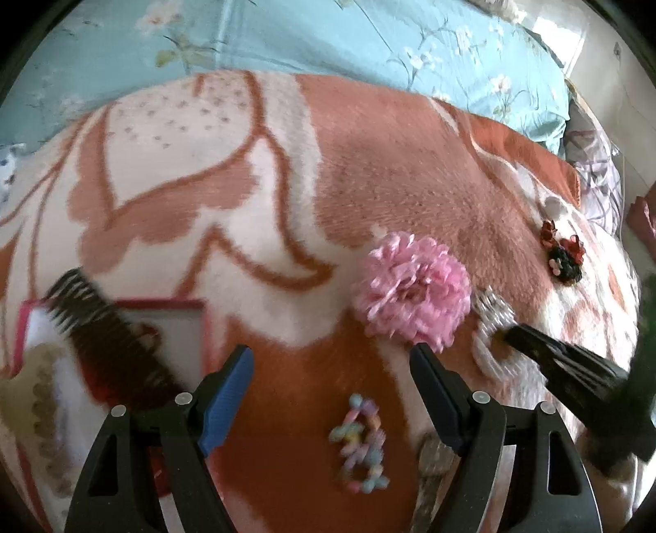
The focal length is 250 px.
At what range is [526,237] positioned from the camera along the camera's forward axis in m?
0.235

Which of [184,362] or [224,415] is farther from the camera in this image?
[184,362]

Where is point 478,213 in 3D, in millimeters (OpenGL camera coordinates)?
(159, 72, -238)

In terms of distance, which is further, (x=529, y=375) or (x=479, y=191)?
(x=479, y=191)

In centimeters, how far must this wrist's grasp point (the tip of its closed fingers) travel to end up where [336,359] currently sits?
4.8

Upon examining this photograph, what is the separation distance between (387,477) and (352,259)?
0.170m

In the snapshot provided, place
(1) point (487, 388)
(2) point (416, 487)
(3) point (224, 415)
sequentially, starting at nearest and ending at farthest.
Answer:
(3) point (224, 415), (2) point (416, 487), (1) point (487, 388)

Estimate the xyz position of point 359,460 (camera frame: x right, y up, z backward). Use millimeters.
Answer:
(18, -119, -138)

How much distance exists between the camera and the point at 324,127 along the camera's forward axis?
0.814ft

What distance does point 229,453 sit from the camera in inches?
4.83

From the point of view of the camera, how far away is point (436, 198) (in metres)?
0.239

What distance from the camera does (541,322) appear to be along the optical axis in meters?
0.188

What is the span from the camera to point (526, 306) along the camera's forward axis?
0.195 metres

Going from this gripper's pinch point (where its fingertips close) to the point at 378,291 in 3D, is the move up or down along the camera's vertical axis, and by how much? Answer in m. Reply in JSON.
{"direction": "up", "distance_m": 0.028}

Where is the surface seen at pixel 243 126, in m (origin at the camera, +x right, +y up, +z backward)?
(-0.094, 0.164, -0.225)

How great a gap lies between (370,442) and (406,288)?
10.7 centimetres

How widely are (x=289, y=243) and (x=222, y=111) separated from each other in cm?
17.6

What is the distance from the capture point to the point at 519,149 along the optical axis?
1.130 ft

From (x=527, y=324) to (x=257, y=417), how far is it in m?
0.227

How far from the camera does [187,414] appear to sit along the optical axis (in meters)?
0.065

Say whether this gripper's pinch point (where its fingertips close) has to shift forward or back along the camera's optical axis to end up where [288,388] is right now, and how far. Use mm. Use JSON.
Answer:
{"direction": "forward", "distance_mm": 26}

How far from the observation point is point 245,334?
0.165m

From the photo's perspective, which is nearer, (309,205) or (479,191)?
(309,205)

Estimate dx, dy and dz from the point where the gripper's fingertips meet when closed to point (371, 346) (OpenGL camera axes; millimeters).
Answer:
(29, -13, -50)

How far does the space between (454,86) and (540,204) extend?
23.9 cm

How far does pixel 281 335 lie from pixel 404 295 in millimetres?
88

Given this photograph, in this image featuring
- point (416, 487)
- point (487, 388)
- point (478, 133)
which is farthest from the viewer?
point (478, 133)
